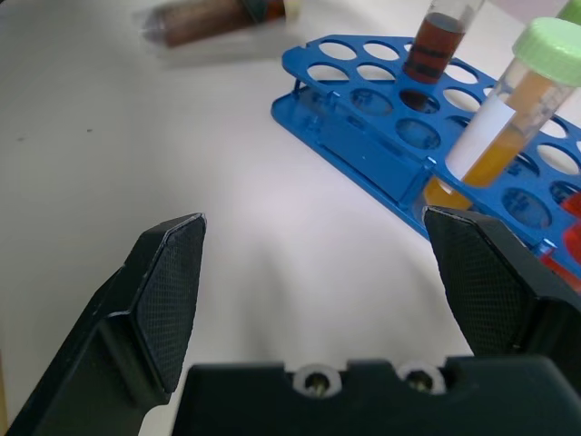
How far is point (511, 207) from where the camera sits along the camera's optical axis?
0.189 meters

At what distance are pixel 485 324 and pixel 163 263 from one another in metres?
0.067

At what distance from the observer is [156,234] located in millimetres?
78

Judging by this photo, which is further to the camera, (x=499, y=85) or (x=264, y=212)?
(x=264, y=212)

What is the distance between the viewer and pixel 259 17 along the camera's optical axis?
25.2 cm

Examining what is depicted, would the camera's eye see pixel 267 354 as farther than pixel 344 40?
No

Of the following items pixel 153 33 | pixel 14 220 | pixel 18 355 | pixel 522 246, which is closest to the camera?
pixel 522 246

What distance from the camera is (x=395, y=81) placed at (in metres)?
0.241

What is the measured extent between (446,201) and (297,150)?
10.0 centimetres

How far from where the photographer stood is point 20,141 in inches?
8.07

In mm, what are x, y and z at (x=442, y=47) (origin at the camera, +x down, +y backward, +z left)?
(-108, -225, -99)

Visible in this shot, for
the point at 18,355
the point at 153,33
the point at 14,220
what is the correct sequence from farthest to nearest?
1. the point at 153,33
2. the point at 14,220
3. the point at 18,355

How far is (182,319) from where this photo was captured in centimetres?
8.1

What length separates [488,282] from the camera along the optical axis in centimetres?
7.2

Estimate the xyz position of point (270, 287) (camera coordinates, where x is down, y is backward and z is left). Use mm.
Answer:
(34, -178, 8)

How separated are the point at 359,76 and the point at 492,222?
0.181 m

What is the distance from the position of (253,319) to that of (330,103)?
0.136 meters

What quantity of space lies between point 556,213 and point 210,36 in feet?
0.807

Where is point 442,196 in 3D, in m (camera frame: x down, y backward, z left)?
(-0.012, -0.200, -0.088)

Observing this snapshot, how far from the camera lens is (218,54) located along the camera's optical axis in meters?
0.290

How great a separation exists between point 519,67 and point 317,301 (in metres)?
0.135

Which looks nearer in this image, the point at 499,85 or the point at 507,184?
the point at 499,85

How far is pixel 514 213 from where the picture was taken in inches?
7.38
